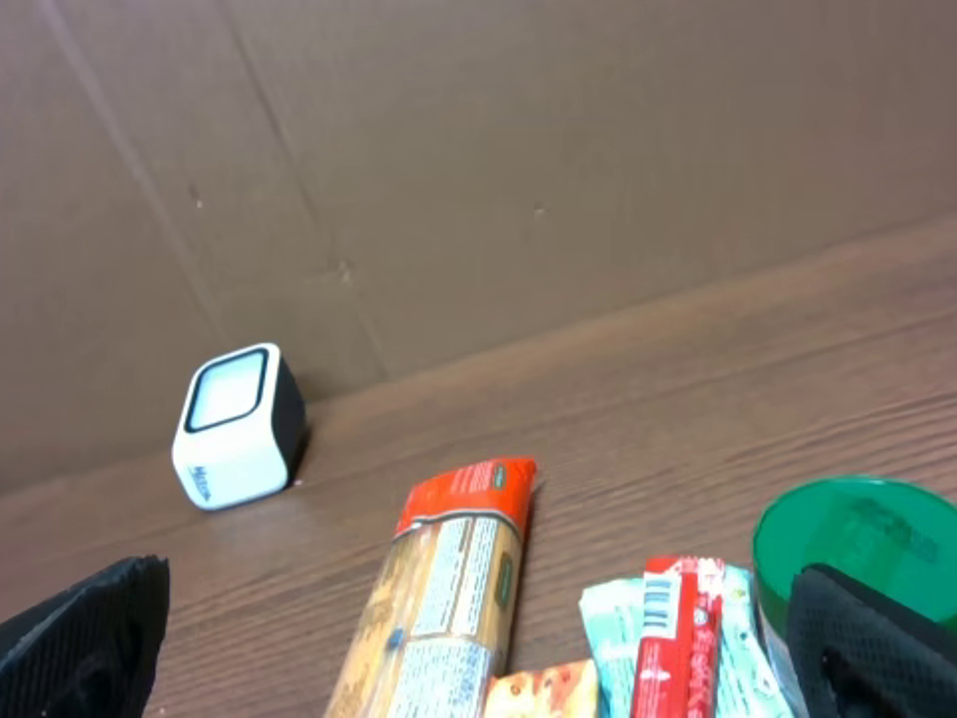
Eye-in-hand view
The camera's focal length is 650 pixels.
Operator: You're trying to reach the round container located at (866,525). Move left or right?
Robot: right
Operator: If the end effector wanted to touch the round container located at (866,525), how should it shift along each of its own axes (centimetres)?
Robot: right: 12.2 / down: 6.3 / forward: 9.3
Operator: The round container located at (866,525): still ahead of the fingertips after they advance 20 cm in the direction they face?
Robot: nope
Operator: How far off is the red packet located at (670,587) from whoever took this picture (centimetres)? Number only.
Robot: 26.9
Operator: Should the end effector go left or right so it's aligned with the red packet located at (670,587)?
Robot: right
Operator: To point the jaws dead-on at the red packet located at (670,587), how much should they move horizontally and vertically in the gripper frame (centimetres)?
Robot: right: 7.8 / down: 12.8
